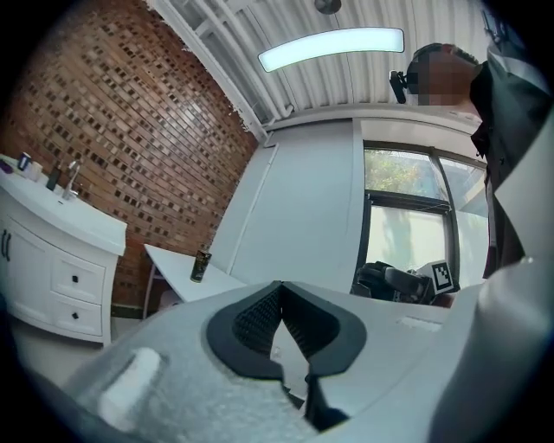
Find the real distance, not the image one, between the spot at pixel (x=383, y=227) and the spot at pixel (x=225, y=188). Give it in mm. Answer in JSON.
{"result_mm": 1668}
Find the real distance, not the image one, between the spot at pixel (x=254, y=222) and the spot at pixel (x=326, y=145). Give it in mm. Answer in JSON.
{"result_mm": 1096}
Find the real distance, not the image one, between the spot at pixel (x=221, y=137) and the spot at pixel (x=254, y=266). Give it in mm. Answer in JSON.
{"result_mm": 1375}
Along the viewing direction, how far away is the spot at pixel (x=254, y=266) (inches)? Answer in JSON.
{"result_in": 40.2}
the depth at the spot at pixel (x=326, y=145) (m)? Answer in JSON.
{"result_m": 1.237}
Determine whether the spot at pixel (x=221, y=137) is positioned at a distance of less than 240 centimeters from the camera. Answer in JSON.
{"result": true}
